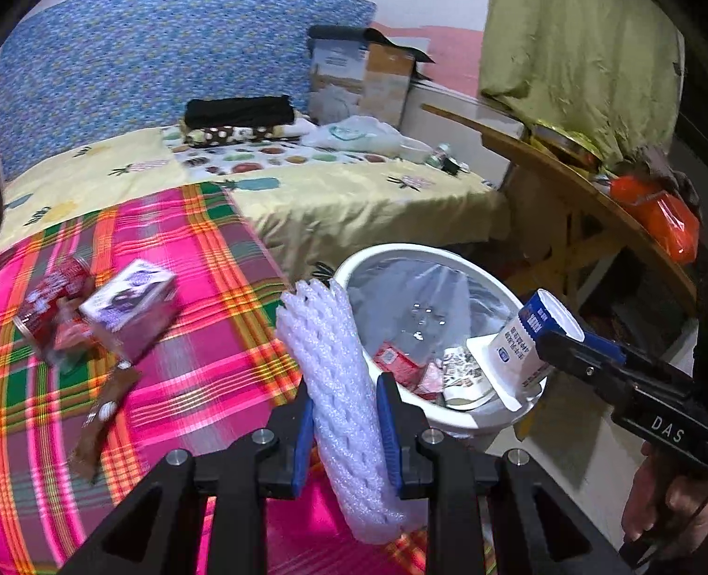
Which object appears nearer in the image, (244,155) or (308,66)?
(244,155)

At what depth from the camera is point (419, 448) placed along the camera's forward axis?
0.234ft

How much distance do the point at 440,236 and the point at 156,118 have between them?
1287mm

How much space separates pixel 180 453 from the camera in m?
0.061

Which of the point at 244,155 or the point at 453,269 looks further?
the point at 244,155

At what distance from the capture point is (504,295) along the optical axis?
332 millimetres

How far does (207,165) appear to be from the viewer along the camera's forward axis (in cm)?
67.8

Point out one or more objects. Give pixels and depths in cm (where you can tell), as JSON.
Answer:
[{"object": "plaid cloth", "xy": [201, 359], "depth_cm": 18.2}, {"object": "cup", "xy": [519, 345], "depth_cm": 15.3}, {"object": "white trash bin", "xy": [472, 418], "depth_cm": 18.6}, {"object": "wooden table", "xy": [599, 205]}, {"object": "yellow sheet", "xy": [350, 200], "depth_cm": 65.0}, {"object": "brown wrapper", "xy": [102, 411]}]

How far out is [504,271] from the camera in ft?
3.494

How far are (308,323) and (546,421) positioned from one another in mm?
1041

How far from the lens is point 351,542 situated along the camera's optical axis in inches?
4.48

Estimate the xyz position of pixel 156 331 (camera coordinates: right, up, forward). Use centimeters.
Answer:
(-14.9, -3.1, 17.9)

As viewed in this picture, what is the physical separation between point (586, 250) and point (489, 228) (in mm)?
474

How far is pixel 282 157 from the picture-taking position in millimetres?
810

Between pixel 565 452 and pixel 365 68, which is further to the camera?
pixel 365 68

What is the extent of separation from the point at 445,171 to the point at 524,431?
1028mm

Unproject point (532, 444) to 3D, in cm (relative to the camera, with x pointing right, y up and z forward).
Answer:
(56.9, -48.0, 68.3)

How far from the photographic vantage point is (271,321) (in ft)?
0.741
